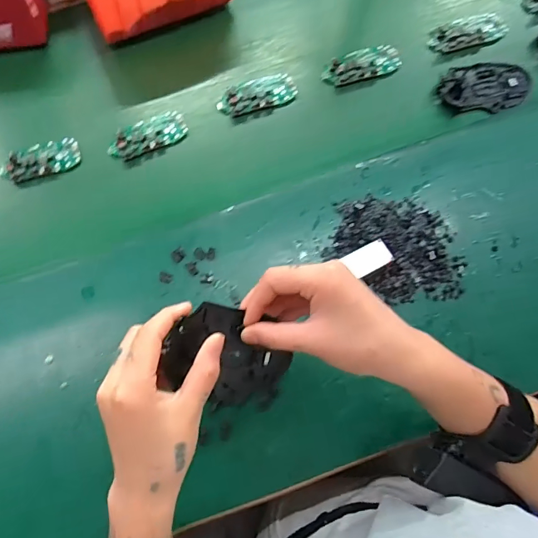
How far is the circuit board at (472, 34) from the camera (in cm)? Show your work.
Edges: (427, 43), (506, 25)
Real span: about 10.7 cm
Span in the image = sqrt((506 - 427)^2 + (43 - 25)^2) = 81 px
Focal length: about 410 px
Distance from the camera = focal length * real span / span in the image = 410 * 10.7 / 81 = 54.2 cm
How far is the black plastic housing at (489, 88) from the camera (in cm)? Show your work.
Edges: (435, 88), (531, 88)
Real span: about 11.9 cm
Span in the image = 531 - 435 = 96 px
Distance from the camera = focal length * real span / span in the image = 410 * 11.9 / 96 = 50.8 cm
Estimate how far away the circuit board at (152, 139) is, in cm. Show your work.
Edges: (107, 152), (186, 123)
Real span: about 10.5 cm
Span in the image = sqrt((186 - 107)^2 + (152 - 123)^2) = 84 px
Distance from the camera = focal length * real span / span in the image = 410 * 10.5 / 84 = 51.2 cm
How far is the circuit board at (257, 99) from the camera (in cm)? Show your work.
Edges: (216, 106), (296, 87)
Real span: about 10.6 cm
Span in the image = sqrt((296 - 216)^2 + (106 - 87)^2) = 82 px
Distance from the camera = focal length * real span / span in the image = 410 * 10.6 / 82 = 53.0 cm
